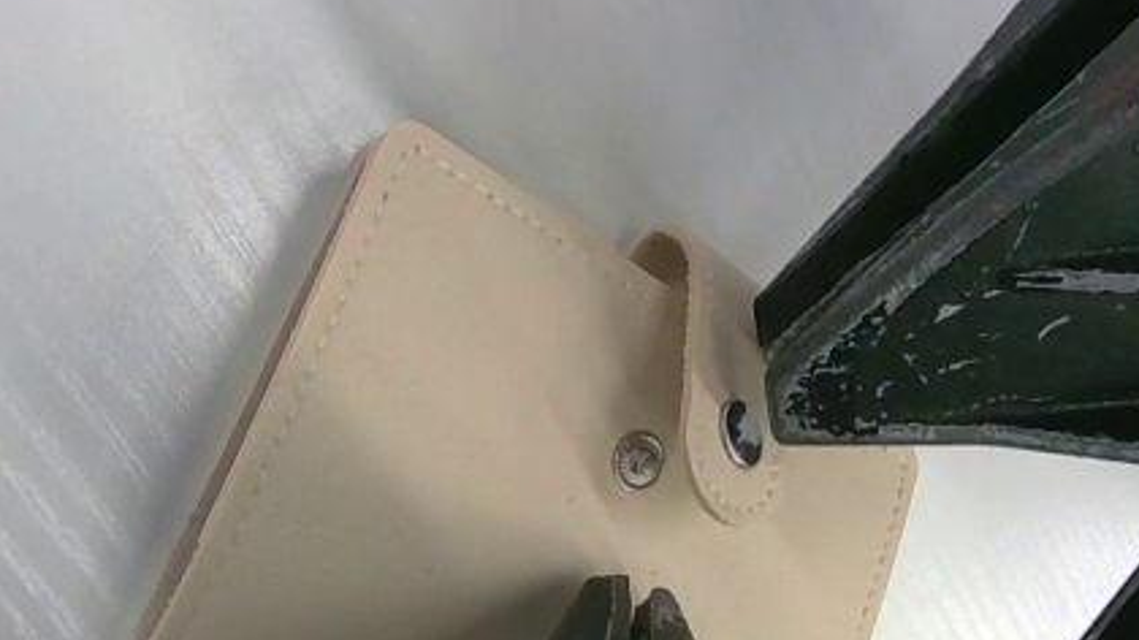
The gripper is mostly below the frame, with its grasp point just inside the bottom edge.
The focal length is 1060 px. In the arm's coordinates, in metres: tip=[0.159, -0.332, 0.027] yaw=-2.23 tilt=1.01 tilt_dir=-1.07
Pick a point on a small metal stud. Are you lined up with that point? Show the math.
Small metal stud: pixel (638, 462)
Spot straight below the gripper: (566, 605)
Gap right in the picture ≈ 0.002 m
Gap up in the picture ≈ 0.022 m
Picture right, in the arm's axes = (cos(yaw), sin(yaw)) = (cos(-2.23), sin(-2.23)) = (-0.612, -0.790)
Picture up, in the arm's axes = (-sin(yaw), cos(yaw)) = (0.790, -0.612)
Move = gap right × picture right + gap up × picture up = 0.002 × (-0.612, -0.790) + 0.022 × (0.790, -0.612) = (0.016, -0.015) m
New position = tip + move = (0.159, -0.332) + (0.016, -0.015) = (0.175, -0.347) m
Length of the move = √(0.016² + (-0.015)²) = 0.022 m
Lined up (within 0.02 m)? 0.022 ≥ 0.02, so no
